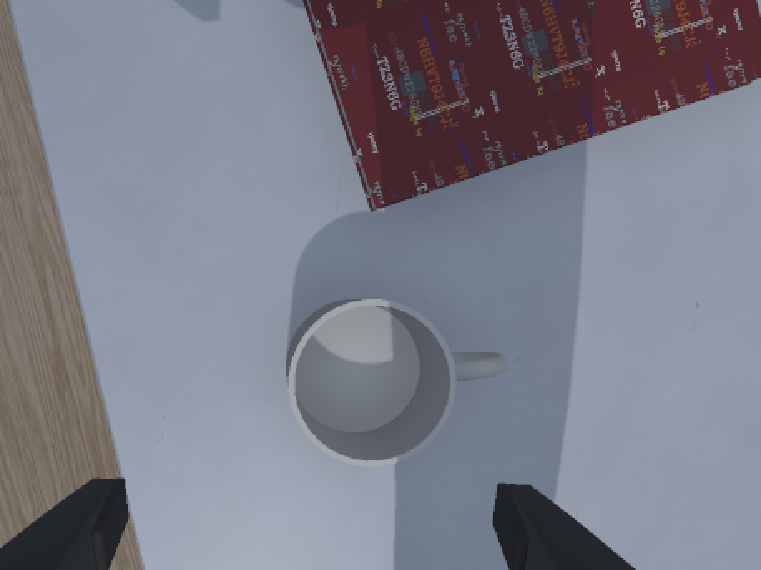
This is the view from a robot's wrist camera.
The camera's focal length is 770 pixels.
Viewed through the wrist-mounted camera, the book is displaced vertically from the gripper's boresight by 0.08m up.
From the end effector fingertips to the mug it is 0.29m.
The side offset from the fingertips to the book works out to 0.11m to the right.
Point x=288, y=88 lies to the gripper's left.
The lateral and vertical move bringing the gripper in line with point x=289, y=80 is 0.01m to the left and 0.07m up.
The forward distance from the fingertips along the approach axis to the book is 0.32m.
